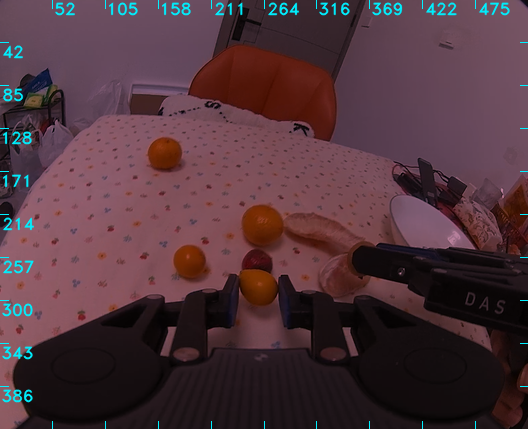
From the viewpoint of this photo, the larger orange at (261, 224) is 22 centimetres away.
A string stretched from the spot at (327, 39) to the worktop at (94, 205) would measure 180 centimetres.
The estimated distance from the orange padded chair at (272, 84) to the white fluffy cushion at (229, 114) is 21 centimetres.
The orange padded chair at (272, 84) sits 76 centimetres from the camera.
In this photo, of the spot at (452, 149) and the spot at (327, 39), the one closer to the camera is the spot at (452, 149).
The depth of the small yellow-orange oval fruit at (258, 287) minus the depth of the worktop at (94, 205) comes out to -6 centimetres.
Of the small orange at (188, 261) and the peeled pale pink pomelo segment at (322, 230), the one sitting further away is the peeled pale pink pomelo segment.
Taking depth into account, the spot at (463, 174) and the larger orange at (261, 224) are 101 centimetres apart.
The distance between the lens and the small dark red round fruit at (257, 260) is 20 centimetres.
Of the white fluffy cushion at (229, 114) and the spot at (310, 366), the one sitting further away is the white fluffy cushion at (229, 114).
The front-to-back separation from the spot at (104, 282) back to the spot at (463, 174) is 62 centimetres.
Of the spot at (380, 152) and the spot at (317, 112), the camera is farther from the spot at (380, 152).
